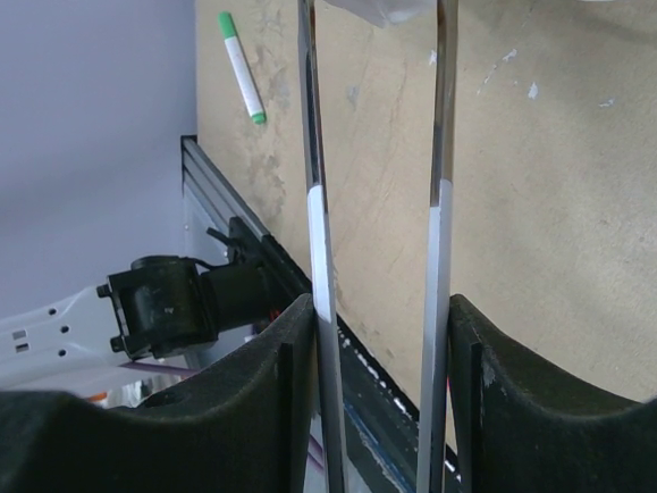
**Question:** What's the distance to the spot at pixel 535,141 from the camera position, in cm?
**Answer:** 21.8 cm

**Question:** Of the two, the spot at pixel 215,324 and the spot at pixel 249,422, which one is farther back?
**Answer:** the spot at pixel 215,324

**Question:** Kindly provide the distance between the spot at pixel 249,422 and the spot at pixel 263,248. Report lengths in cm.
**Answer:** 45.8 cm

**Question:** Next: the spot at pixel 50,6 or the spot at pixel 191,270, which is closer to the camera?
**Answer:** the spot at pixel 191,270

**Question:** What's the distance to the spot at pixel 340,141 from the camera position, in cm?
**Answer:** 36.5 cm

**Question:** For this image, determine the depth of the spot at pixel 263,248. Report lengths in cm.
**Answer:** 52.4 cm

